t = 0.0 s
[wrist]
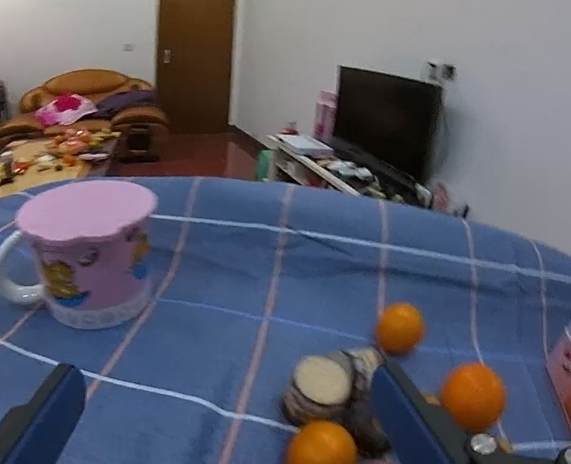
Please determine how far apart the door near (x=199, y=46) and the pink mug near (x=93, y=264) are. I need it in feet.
Just about 14.2 ft.

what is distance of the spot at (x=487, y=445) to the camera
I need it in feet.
0.2 ft or so.

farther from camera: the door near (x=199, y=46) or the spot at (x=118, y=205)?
The door near (x=199, y=46) is farther.

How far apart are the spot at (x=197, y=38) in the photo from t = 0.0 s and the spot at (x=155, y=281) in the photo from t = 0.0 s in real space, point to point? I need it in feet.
The distance is about 14.0 ft.

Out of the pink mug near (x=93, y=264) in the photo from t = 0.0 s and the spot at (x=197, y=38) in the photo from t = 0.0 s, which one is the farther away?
The spot at (x=197, y=38) in the photo from t = 0.0 s is the farther one.

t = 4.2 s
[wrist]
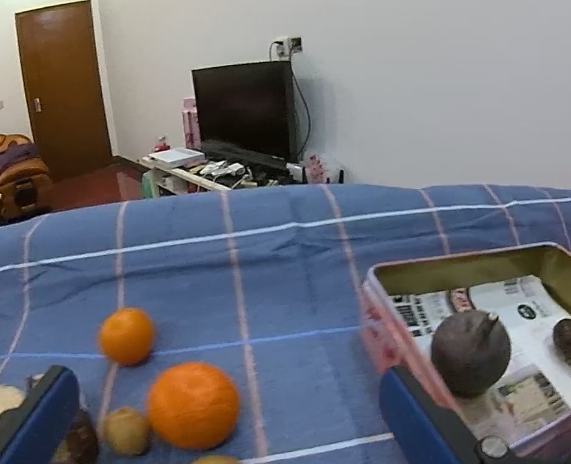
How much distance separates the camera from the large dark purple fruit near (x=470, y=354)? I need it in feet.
Depth: 0.6 ft.

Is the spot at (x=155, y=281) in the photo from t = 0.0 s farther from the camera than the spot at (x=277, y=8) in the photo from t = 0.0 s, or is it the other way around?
That's the spot at (x=277, y=8) in the photo from t = 0.0 s.

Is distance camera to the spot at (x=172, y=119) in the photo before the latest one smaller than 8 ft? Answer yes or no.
no

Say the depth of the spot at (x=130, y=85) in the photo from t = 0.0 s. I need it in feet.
That's 11.1 ft.

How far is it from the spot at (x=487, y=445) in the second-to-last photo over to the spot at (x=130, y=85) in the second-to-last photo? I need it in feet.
Straight line: 13.1 ft.

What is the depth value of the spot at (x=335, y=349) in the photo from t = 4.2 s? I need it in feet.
0.8 ft or so.

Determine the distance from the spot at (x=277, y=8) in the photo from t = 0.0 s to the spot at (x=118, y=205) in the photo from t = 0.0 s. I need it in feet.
I'd say 11.4 ft.

